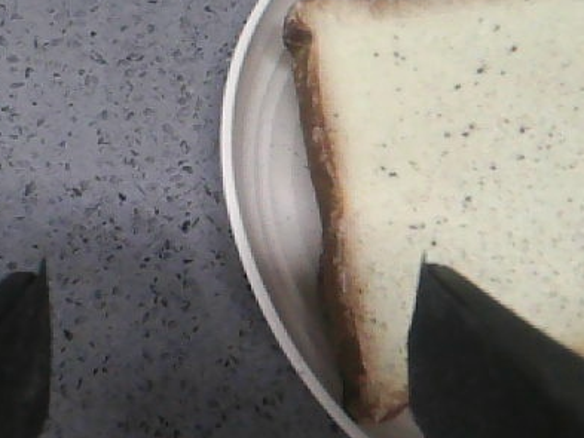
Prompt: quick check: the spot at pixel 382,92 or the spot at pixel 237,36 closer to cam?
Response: the spot at pixel 382,92

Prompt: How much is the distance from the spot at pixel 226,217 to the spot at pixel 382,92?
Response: 5.9 cm

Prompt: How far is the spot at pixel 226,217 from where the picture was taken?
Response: 21.7 cm

